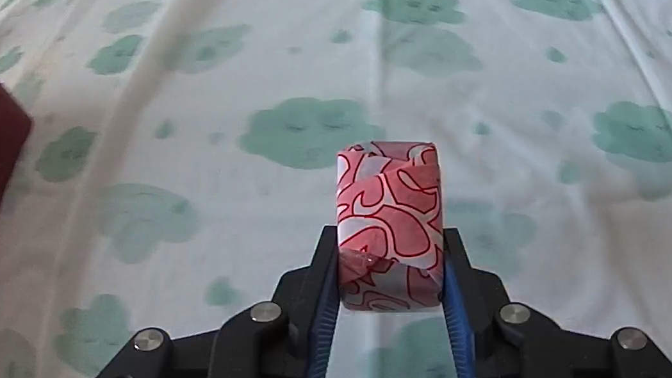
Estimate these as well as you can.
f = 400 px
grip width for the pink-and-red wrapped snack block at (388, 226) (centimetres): 2.9
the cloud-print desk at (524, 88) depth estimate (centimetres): 21.2
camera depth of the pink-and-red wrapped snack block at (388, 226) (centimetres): 10.6
